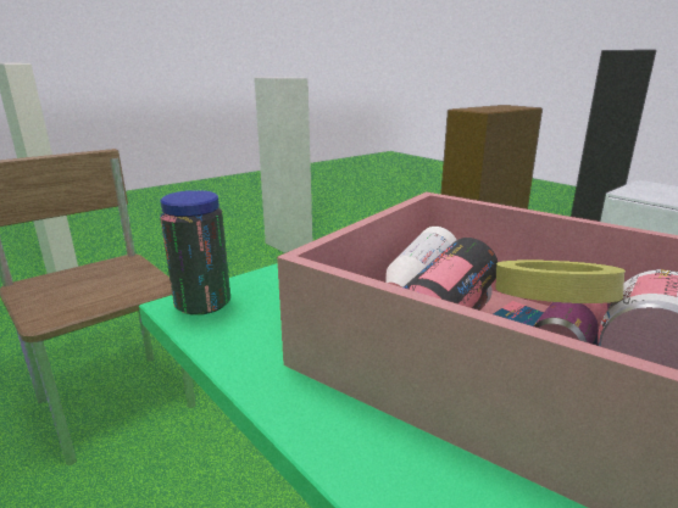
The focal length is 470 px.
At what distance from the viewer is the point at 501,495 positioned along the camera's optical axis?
13.20 inches

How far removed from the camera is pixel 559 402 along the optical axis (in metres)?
0.313

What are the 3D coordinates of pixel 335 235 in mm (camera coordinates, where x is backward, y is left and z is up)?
(-496, 2, 19)

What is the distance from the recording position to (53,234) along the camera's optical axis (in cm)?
231.5

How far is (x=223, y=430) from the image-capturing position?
62.49 inches

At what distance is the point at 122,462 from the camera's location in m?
1.473

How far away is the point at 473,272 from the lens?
1.474ft

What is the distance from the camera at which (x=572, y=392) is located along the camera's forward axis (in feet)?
1.000

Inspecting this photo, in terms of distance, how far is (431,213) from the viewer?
65.5cm

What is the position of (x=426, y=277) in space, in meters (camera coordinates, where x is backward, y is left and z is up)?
(-0.430, -0.081, -0.021)

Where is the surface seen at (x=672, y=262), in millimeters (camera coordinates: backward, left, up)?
(-492, -361, -9)

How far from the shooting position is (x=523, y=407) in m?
0.331
